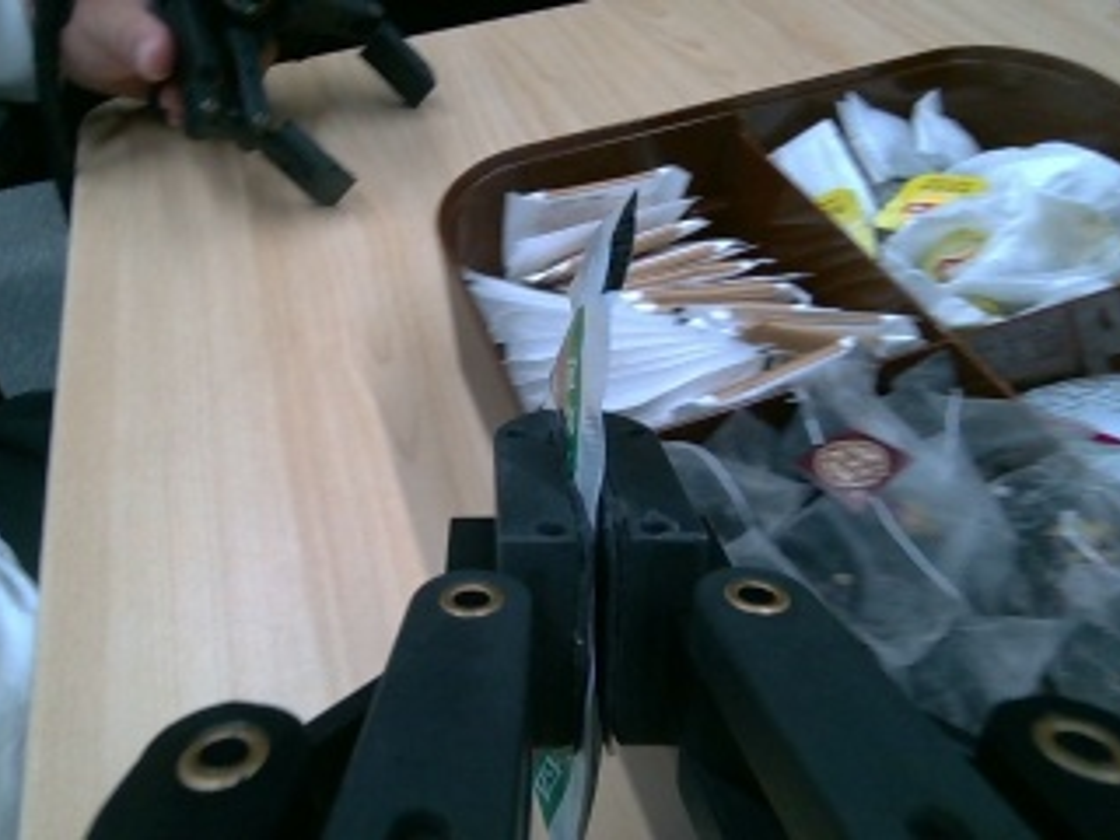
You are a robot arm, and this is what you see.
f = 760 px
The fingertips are 0.119 m off the table.
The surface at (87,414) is 0.000 m above the table.
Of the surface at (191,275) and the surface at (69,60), the surface at (191,275) is lower.
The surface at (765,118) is 0.052 m above the table.
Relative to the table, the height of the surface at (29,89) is 0.038 m.
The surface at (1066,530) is 0.054 m above the table.
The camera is 0.210 m above the table.
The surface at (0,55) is 0.056 m above the table.
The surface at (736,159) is 0.043 m above the table.
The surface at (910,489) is 0.056 m above the table.
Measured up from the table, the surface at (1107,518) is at 0.054 m.
